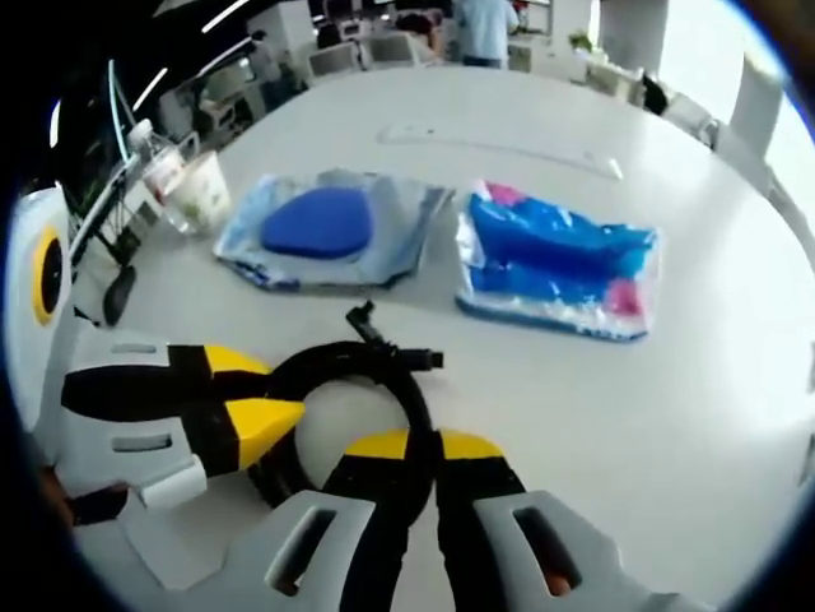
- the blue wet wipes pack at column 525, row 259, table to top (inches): 1.7
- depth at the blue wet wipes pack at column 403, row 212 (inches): 7.5
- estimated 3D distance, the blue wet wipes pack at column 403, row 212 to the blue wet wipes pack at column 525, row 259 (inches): 3.7
